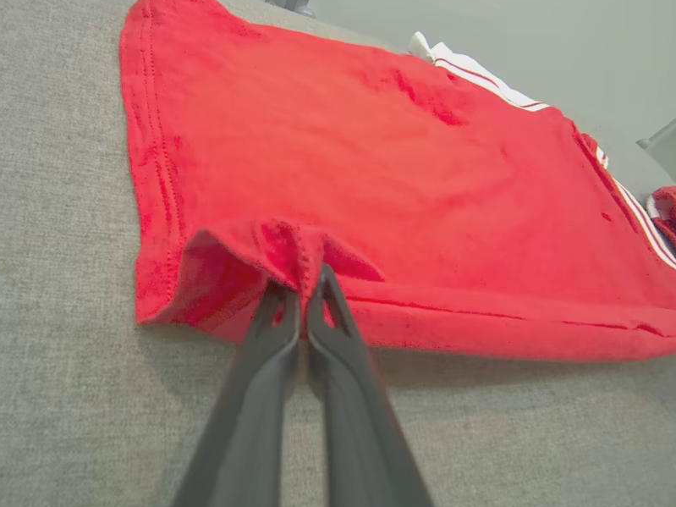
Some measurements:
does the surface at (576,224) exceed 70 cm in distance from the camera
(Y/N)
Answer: N
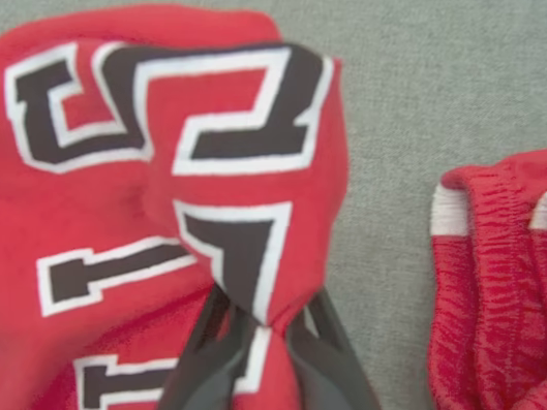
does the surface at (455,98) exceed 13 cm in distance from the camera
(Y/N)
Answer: Y
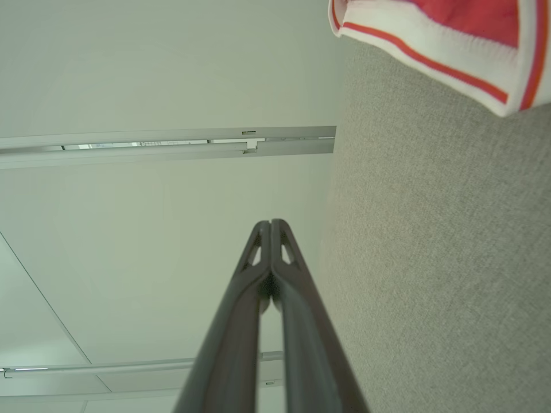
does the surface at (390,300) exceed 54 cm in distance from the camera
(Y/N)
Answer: N
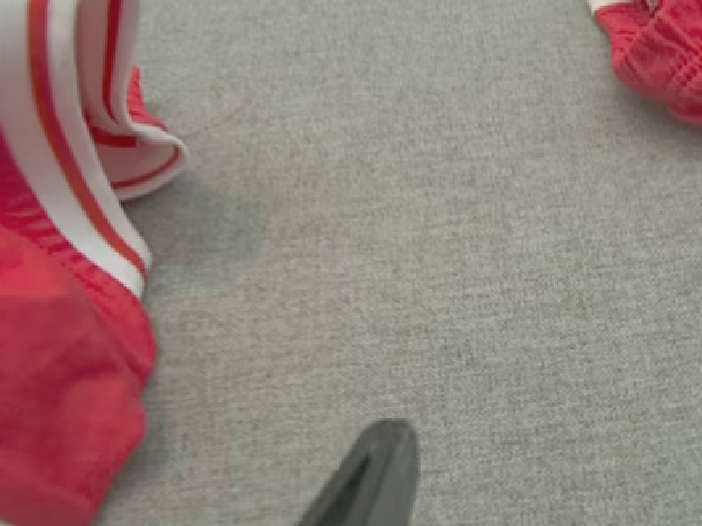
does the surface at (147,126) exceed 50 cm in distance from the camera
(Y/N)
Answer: N
